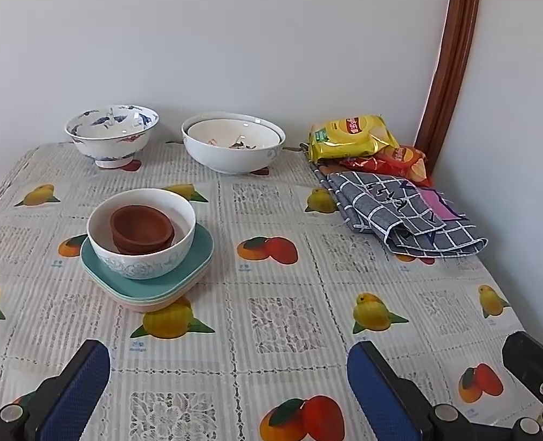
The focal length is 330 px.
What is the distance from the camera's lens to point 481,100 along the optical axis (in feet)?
2.10

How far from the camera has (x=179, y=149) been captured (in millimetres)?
650

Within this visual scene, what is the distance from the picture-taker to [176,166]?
591 mm

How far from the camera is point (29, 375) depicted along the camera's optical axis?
0.23 meters

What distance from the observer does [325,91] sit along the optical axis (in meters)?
0.72

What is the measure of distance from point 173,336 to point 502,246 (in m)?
0.68

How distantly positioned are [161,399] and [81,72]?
64.2 centimetres

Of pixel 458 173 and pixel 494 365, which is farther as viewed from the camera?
pixel 458 173

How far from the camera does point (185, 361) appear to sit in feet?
0.95

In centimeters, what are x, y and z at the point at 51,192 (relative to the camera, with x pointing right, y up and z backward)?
(-36.6, 5.6, -47.0)

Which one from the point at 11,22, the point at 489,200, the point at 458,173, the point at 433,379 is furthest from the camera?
the point at 458,173

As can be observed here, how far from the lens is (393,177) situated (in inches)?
23.70

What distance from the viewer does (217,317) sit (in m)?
0.34

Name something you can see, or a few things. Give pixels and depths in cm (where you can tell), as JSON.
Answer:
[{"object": "brown bowl", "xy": [142, 228], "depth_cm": 35.4}, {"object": "table", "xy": [288, 327], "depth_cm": 34.9}, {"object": "big white bowl", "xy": [232, 142]}]

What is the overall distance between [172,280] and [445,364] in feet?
1.12

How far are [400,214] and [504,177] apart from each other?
1.030 ft

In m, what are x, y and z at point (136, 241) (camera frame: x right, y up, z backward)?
(-0.146, -0.021, -0.338)

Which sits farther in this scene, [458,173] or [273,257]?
[458,173]
